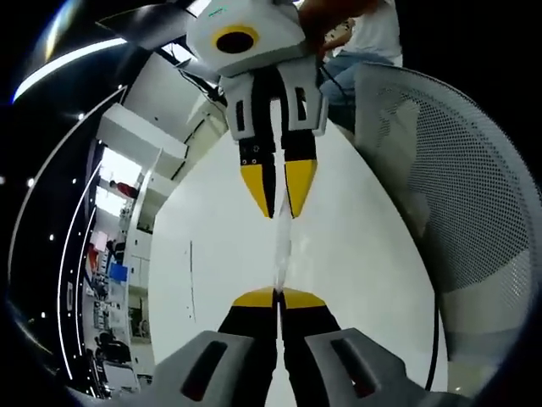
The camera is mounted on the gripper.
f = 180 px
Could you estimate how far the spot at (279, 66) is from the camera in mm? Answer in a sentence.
It's about 106 millimeters away.
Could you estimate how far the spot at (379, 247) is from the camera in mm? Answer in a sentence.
It's about 228 millimeters away.
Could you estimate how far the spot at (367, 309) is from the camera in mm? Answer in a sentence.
It's about 200 millimeters away.
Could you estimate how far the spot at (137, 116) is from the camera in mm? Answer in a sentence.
It's about 3240 millimeters away.
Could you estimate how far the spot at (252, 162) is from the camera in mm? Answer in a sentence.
It's about 148 millimeters away.
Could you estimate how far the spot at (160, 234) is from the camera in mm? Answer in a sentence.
It's about 859 millimeters away.
